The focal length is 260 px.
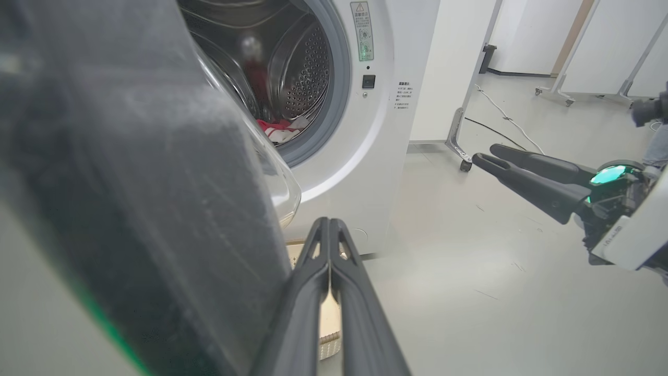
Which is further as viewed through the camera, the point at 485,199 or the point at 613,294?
the point at 485,199

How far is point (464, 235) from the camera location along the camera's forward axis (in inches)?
31.44

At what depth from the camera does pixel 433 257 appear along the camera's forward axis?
72.2 centimetres

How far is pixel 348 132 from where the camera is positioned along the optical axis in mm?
458

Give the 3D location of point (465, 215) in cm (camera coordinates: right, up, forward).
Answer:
(46.5, -4.0, 87.8)

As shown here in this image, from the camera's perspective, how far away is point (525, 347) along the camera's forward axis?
535 millimetres

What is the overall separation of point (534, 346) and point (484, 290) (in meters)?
0.148

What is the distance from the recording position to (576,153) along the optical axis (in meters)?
1.344

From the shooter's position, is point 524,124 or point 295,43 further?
point 524,124

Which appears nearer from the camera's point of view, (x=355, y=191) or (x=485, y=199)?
(x=355, y=191)

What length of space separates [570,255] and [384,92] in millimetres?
812

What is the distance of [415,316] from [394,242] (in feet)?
0.759

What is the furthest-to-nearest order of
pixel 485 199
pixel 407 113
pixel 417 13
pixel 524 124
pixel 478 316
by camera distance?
pixel 524 124 > pixel 485 199 > pixel 478 316 > pixel 407 113 > pixel 417 13

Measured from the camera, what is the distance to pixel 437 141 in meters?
1.194

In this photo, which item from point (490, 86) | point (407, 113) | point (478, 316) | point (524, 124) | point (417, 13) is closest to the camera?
point (417, 13)

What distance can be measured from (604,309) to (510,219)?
349 mm

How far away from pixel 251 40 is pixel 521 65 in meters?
2.941

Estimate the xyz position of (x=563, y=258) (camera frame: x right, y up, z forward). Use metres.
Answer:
(0.706, -0.163, 0.746)

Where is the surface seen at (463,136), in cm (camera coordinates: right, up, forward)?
(73.7, 38.4, 140.9)

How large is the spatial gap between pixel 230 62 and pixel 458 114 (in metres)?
0.945

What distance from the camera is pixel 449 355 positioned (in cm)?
51.6

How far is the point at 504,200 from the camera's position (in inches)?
37.81

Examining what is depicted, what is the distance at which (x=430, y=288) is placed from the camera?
2.110ft
